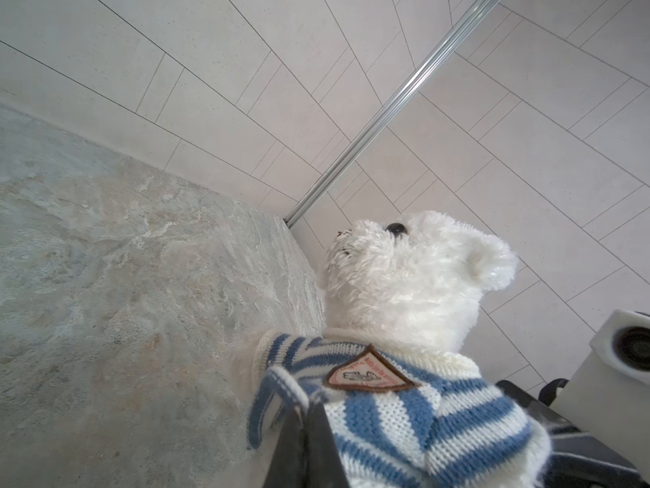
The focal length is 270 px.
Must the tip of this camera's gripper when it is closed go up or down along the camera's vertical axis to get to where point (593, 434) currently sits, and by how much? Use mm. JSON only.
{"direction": "down", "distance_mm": 53}

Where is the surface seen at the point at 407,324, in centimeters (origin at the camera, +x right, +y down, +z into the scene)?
(4.7, 4.4, 15.9)

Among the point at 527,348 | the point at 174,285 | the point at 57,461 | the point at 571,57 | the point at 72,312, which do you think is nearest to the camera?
the point at 57,461

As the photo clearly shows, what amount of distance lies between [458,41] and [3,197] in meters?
1.020

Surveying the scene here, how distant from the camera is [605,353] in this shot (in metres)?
0.168

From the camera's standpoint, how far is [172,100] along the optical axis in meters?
0.534

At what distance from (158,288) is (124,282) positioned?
1.75 inches

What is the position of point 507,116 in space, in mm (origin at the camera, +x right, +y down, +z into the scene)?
(451, -295, 738)

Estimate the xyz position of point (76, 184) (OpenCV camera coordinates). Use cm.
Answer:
(-37.5, -8.3, 38.6)

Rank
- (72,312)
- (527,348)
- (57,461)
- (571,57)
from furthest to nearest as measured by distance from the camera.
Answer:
(571,57)
(527,348)
(72,312)
(57,461)

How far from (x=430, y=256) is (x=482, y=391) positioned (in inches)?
3.03

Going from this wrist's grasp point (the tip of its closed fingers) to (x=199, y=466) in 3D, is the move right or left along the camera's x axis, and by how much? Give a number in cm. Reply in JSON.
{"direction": "left", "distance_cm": 12.7}

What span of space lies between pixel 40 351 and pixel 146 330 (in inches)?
3.99

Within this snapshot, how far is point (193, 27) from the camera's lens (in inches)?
18.91

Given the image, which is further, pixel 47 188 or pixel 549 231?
pixel 549 231

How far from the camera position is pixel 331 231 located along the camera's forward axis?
92.8 centimetres

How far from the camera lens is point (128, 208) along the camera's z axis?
43.6 cm

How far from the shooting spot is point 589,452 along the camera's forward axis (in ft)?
0.452

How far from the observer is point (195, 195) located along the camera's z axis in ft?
2.014

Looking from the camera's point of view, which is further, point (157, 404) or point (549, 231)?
point (549, 231)

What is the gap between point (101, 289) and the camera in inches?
12.31

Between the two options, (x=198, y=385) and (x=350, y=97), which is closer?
(x=198, y=385)

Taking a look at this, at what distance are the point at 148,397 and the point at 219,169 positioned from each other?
54.6 centimetres

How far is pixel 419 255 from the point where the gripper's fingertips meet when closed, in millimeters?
120

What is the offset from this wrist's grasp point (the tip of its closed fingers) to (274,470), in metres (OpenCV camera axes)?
(-0.003, -0.007, -0.031)

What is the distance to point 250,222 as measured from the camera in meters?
0.738

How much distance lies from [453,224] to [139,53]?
0.563 metres
